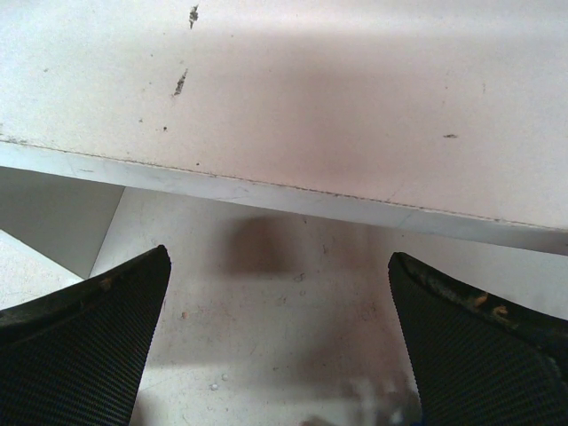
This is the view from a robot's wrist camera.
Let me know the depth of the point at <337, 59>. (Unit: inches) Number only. 3.4
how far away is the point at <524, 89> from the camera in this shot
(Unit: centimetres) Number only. 8.6
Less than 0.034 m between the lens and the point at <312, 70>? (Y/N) N
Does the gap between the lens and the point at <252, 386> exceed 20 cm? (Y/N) N
